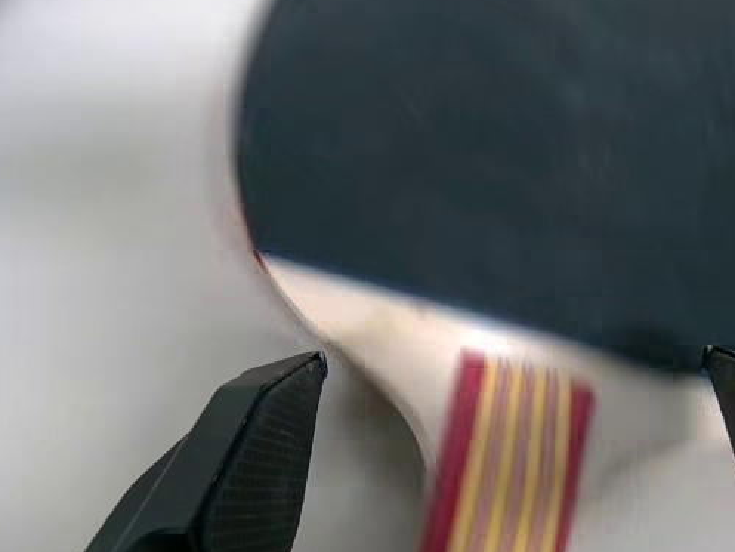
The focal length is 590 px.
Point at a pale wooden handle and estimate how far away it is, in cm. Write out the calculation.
Pixel: (496, 505)
Edges: (430, 509), (567, 540)
Span in the image = √((567 - 430)² + (540 - 509)²) = 140 px
Actual span ≈ 2.5 cm
Distance = focal length · actual span / span in the image = 590 · 2.5 / 140 = 10.5 cm
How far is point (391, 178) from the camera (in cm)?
12.1
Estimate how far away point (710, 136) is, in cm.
13.6
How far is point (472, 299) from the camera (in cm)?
11.9
